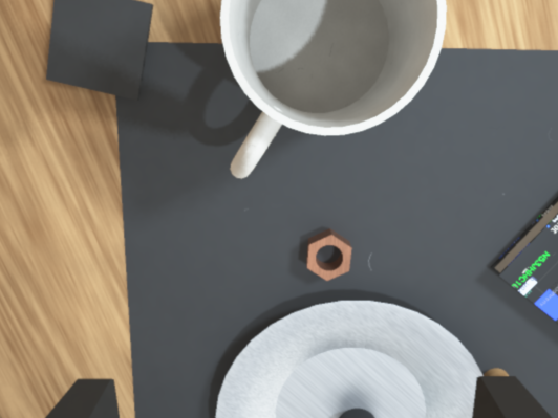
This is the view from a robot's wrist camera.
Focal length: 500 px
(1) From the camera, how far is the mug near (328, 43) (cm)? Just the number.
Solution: 28.0
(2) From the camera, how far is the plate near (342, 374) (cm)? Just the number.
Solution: 33.1
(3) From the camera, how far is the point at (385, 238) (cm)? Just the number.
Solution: 31.1
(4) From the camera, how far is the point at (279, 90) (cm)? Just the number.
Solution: 28.7
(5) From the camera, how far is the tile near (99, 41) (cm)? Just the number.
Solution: 28.3
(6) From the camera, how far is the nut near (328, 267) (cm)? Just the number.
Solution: 30.9
